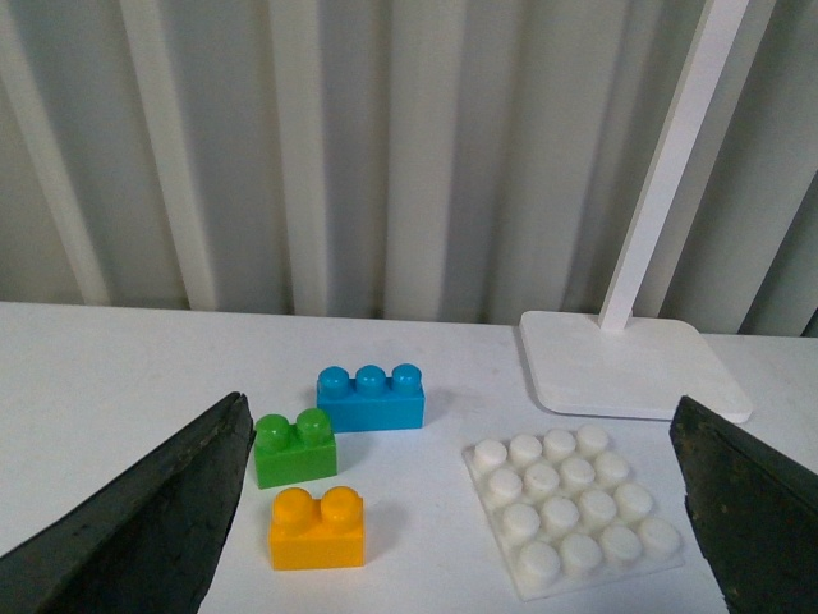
<question>left shift needed to align gripper with the yellow block? Yes or no?</question>
<answer>yes</answer>
<question>What is the up/down distance the TCP must travel in the tool frame to align with the yellow block? A rough figure will do.</question>
<answer>230 mm down</answer>
<question>Looking down the gripper's axis, how far ahead of the tips is the yellow block? A rough figure will do.</question>
<answer>about 142 mm</answer>
